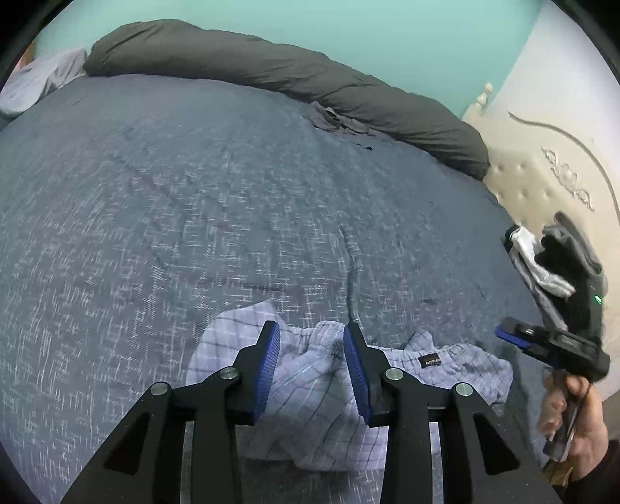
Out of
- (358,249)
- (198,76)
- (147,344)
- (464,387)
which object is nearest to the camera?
(464,387)

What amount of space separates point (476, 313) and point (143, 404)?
430 millimetres

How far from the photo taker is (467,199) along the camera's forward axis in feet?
2.249

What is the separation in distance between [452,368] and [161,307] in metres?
0.276

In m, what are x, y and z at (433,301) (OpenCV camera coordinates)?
(0.164, 0.050, 0.293)

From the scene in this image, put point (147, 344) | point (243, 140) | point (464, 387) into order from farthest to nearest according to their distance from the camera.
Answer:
point (243, 140) → point (147, 344) → point (464, 387)

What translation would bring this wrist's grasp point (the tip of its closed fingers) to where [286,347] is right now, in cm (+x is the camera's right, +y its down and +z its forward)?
(-1.7, 2.0, 1.9)

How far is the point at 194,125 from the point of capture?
0.330m

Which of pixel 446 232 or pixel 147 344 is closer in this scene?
pixel 147 344

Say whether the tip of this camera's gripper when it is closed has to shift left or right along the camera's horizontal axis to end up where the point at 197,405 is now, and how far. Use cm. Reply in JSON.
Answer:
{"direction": "left", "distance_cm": 3.6}

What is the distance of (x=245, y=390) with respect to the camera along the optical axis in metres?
0.069

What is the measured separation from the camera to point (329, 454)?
0.355 ft

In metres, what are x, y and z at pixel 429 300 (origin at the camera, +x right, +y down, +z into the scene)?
(0.157, 0.049, 0.290)

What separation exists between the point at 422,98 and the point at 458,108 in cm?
41.3

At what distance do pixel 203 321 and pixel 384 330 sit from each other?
0.171 m

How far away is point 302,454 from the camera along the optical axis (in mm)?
107

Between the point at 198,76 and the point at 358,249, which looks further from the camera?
the point at 198,76

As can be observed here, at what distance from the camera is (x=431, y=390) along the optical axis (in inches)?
2.68

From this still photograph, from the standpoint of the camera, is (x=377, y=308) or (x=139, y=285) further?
(x=377, y=308)

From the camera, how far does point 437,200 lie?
0.540 meters

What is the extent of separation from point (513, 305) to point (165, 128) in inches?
30.55

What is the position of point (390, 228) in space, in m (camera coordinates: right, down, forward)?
(0.120, -0.055, 0.351)

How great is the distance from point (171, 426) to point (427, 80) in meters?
1.418

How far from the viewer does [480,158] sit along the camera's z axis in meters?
0.834

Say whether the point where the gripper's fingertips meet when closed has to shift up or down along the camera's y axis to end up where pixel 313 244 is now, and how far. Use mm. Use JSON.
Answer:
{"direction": "up", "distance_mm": 56}

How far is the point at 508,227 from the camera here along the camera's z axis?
0.720m

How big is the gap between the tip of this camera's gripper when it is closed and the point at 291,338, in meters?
0.033
